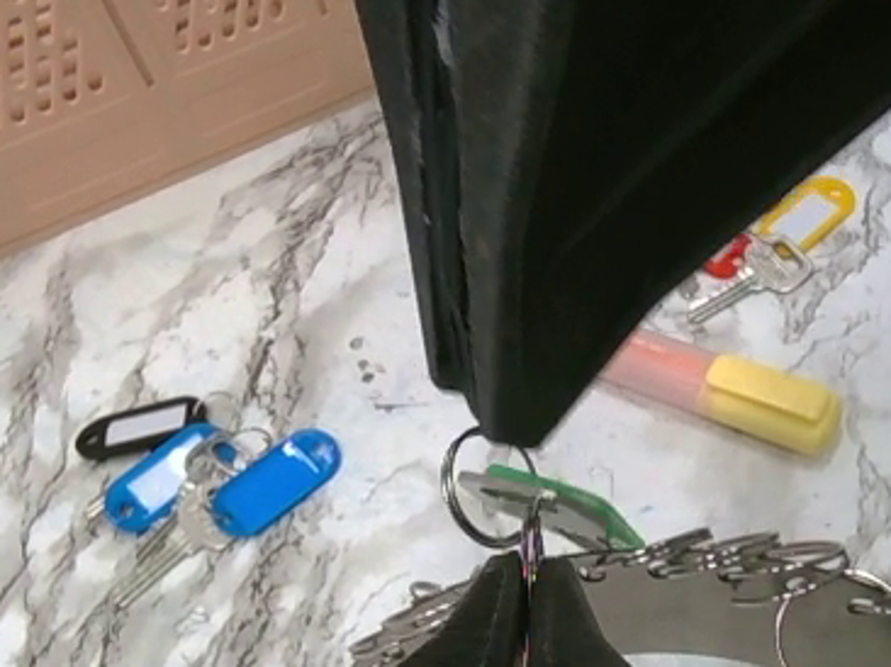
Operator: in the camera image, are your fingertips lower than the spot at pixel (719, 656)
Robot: no
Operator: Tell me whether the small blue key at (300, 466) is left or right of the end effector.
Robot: left
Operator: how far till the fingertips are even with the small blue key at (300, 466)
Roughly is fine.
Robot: 13 cm
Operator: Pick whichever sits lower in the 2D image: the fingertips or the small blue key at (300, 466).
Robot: the fingertips
